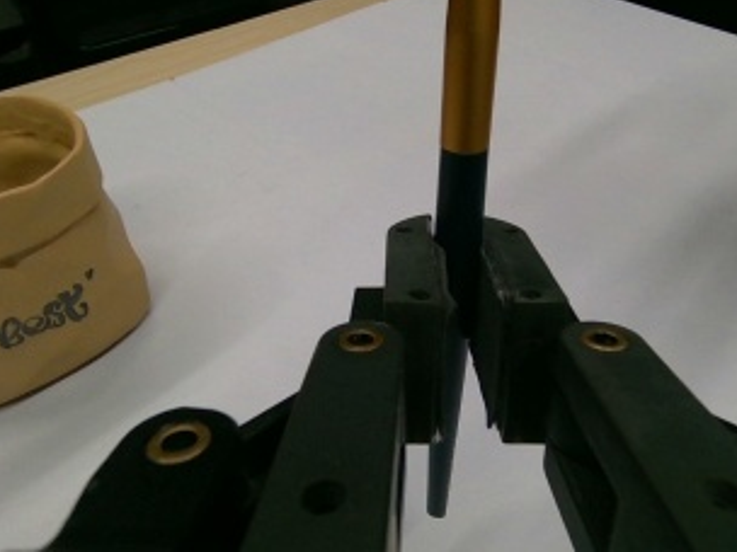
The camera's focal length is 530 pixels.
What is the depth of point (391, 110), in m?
0.336
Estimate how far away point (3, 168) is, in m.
0.188
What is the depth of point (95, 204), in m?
0.171
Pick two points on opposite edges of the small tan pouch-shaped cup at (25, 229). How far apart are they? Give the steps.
True span ≈ 10.2 cm
Edges: (25, 98), (25, 393)
Apparent span = 393 - 98 = 295 px
